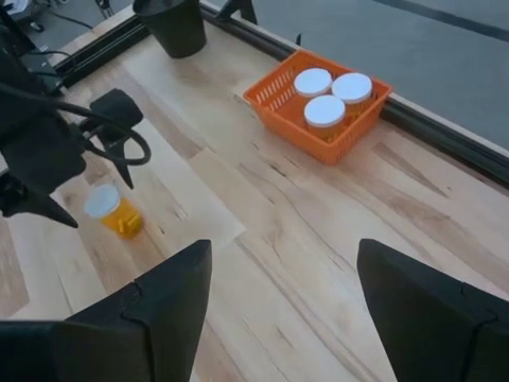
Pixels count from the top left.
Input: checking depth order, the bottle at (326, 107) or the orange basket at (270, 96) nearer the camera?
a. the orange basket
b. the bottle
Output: b
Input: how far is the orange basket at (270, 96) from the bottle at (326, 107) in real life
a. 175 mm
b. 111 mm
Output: b
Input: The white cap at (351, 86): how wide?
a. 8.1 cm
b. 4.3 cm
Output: b
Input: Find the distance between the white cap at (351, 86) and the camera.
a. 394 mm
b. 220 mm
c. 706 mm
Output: a
